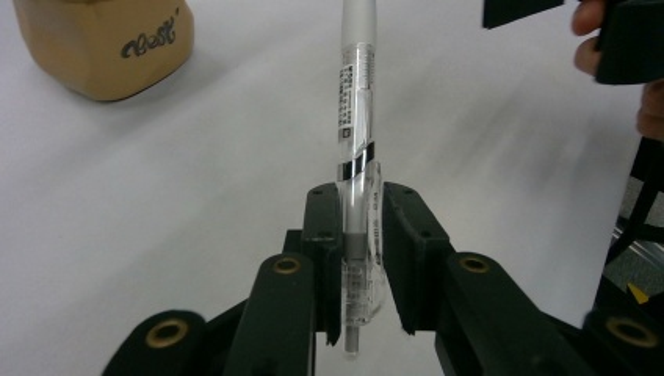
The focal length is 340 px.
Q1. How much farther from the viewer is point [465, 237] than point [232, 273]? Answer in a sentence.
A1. That's about 1.6 inches.

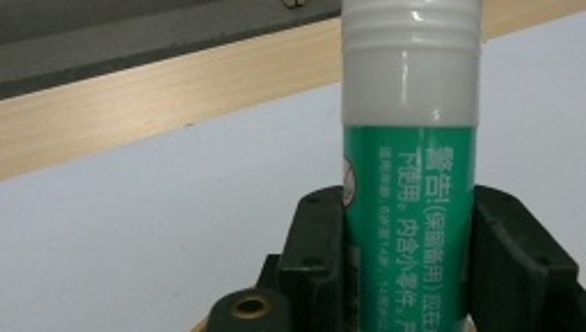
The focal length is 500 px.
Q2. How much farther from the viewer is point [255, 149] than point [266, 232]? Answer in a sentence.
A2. That's about 1.5 inches.

